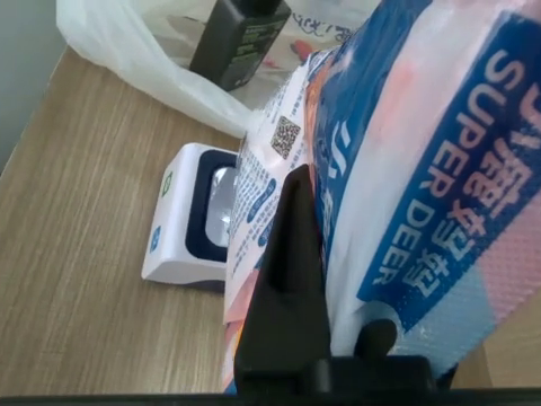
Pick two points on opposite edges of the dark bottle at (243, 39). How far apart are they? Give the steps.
Real size ≈ 6.0 cm
Opposite edges: (209, 19), (266, 53)
Size in pixels = √((266 - 209)² + (53 - 19)²) = 66 px
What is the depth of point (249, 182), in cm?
14.8
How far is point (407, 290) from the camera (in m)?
0.062
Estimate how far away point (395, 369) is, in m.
0.062
